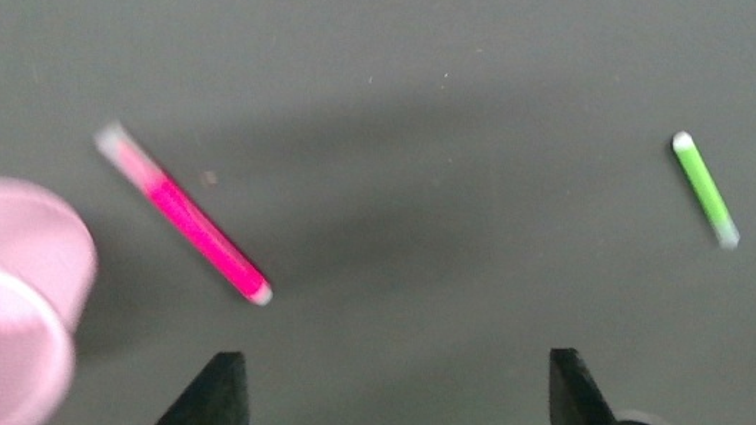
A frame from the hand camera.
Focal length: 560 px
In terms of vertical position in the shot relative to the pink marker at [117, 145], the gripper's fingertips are further down.
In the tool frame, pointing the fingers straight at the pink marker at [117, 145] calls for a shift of 6.3 inches to the left and 2.7 inches up.
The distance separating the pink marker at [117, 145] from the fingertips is 8.8 inches.
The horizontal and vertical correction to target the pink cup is 6.9 inches to the left and 0.7 inches up.
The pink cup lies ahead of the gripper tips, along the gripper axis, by 3.7 inches.
